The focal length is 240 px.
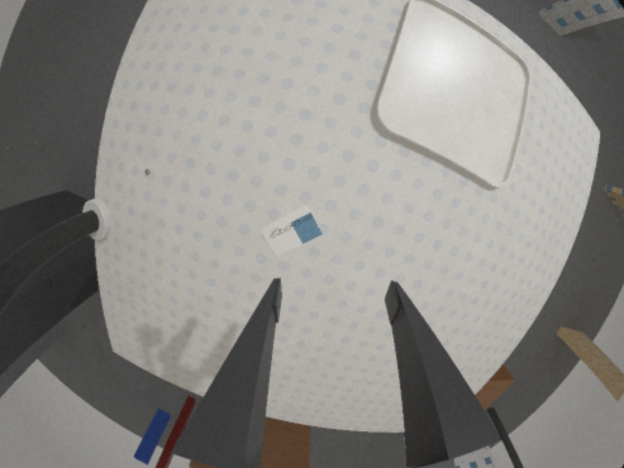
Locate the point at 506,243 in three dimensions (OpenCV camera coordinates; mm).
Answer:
(396, 18, 382)

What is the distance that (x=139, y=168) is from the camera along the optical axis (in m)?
0.356

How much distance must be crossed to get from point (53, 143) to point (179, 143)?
187.7 centimetres

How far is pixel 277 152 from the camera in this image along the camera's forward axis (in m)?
0.349

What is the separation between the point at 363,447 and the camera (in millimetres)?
1829

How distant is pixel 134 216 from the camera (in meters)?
0.384

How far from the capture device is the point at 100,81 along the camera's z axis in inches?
34.08

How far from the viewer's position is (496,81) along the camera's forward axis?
287 millimetres

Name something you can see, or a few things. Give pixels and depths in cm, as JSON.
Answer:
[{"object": "tray", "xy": [456, 91], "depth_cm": 30.3}]

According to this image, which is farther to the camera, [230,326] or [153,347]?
[153,347]

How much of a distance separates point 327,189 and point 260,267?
17.4cm

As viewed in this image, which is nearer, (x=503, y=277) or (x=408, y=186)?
(x=408, y=186)

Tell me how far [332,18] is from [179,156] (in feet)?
1.117

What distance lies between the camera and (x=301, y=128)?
0.337 meters

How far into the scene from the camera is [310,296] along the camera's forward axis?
0.422 metres

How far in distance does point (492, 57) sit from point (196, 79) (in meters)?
0.528

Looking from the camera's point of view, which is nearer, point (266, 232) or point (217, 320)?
point (266, 232)

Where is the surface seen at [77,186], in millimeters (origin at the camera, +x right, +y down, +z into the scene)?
(-1574, -327, 1068)
